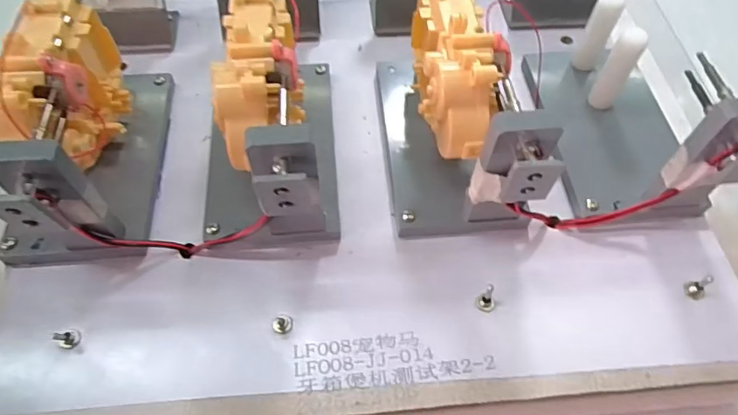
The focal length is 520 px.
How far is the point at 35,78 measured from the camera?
0.718ft

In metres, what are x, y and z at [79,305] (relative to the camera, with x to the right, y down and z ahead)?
(-0.137, 0.046, 0.250)

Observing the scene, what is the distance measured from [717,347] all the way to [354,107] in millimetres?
224

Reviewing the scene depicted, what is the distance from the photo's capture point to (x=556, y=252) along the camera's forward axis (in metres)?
0.271

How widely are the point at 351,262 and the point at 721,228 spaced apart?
197 mm

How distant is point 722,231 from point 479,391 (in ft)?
0.527

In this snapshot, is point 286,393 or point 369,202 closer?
point 286,393

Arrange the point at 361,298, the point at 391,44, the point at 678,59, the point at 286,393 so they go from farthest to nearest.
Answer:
the point at 678,59
the point at 391,44
the point at 361,298
the point at 286,393

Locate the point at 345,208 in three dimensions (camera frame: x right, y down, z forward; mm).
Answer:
(-13, 1, 282)

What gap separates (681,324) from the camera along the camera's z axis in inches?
10.07

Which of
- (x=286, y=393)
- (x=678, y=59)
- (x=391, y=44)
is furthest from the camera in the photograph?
(x=678, y=59)

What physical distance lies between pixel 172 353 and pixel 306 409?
0.217ft

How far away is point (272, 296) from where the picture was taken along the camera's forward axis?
0.836 feet

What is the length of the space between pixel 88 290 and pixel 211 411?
8.7cm

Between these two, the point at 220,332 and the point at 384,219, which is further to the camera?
the point at 384,219

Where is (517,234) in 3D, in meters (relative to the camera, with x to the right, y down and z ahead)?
(0.077, 0.014, 0.276)

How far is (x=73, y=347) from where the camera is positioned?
242 millimetres

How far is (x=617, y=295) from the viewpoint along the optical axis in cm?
26.1

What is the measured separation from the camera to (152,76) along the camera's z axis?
0.310 meters

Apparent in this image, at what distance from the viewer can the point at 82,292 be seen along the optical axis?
9.96 inches

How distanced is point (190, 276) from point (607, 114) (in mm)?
249

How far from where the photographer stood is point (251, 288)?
0.842ft

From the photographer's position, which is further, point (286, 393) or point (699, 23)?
point (699, 23)
